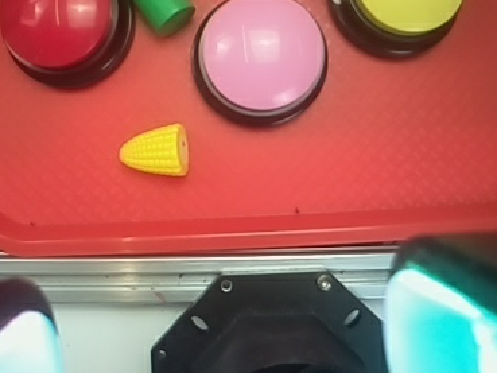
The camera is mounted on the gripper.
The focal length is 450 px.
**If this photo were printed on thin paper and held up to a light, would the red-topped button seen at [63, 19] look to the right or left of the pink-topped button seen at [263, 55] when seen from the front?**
left

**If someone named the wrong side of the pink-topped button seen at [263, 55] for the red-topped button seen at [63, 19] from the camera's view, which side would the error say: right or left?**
right

